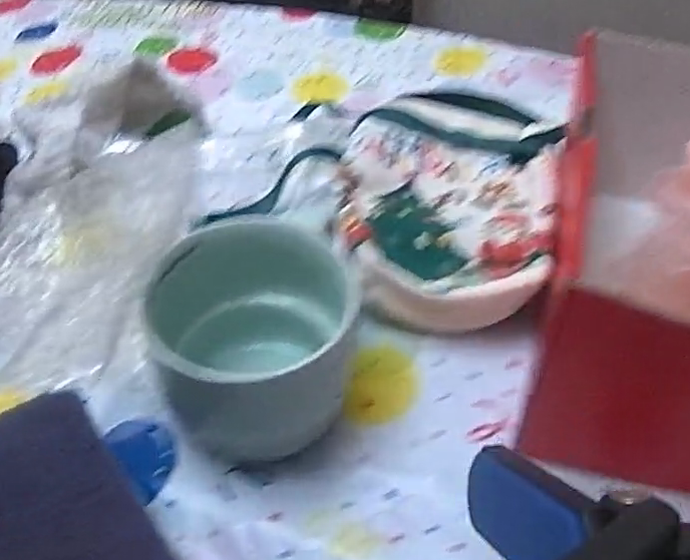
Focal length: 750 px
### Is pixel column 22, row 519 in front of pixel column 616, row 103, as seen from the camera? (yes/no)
yes

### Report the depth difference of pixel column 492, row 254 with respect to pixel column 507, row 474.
~25.8 centimeters

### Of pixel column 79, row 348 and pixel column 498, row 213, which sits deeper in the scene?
pixel column 498, row 213

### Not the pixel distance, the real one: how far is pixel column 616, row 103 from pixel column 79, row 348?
~32.4 centimeters

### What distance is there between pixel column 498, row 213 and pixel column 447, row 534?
~18.4 centimeters

